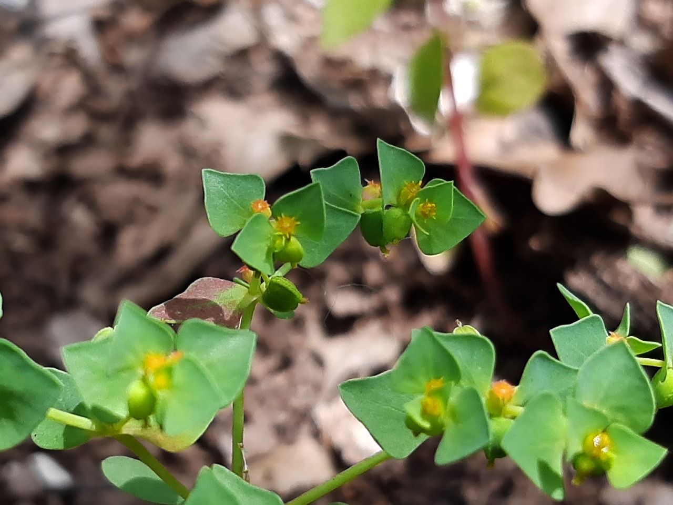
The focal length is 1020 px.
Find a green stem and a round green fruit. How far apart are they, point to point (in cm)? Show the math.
Green stem: at (240, 410), depth ~ 6.7 cm
Round green fruit: at (141, 400), depth ~ 5.5 cm
Offset in the image plane ~ 0.5 cm
Depth offset = 6.7 - 5.5 = 1.2 cm
Distance = sqrt(offset in the image plane**2 + depth offset**2) = sqrt(0.5**2 + 1.2**2) = 1.3 cm
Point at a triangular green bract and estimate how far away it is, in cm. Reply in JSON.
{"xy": [540, 444], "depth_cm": 5.4}
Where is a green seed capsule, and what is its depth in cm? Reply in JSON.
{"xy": [281, 295], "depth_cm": 6.2}
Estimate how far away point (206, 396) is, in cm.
5.3
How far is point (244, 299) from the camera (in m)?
0.067
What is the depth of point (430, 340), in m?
0.055
